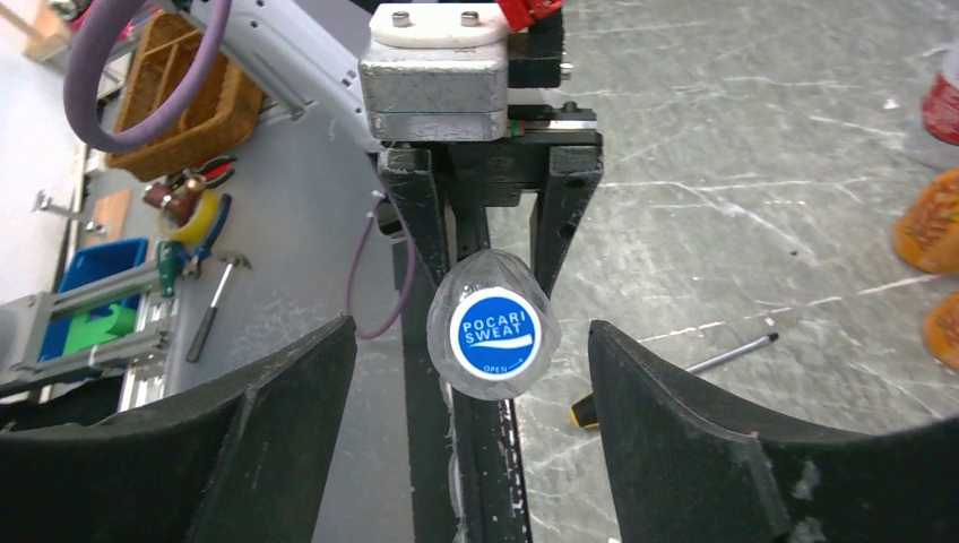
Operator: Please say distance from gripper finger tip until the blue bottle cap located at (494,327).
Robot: About 0.4 in straight-line.
